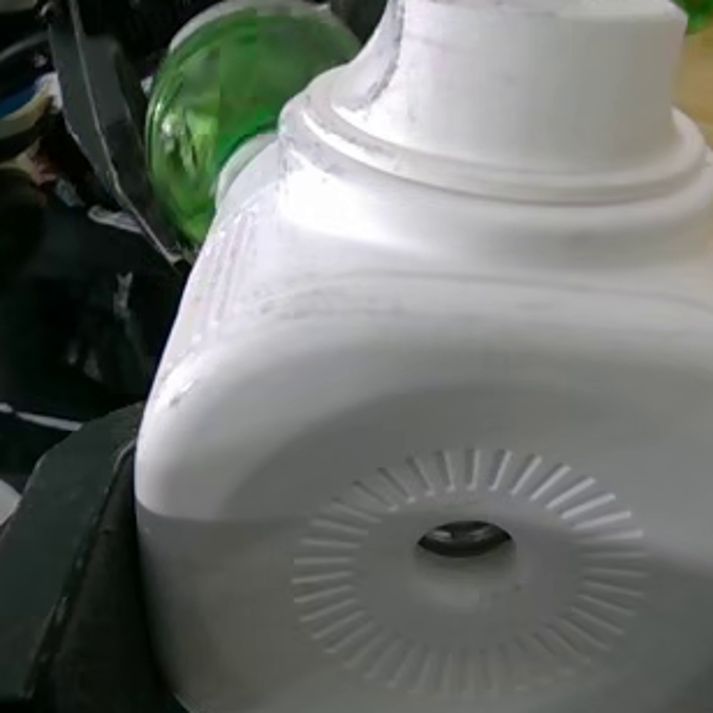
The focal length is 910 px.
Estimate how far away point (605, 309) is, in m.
0.063
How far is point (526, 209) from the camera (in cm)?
6.4
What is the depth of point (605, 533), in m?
0.072
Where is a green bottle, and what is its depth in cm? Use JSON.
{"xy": [246, 54], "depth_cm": 16.0}
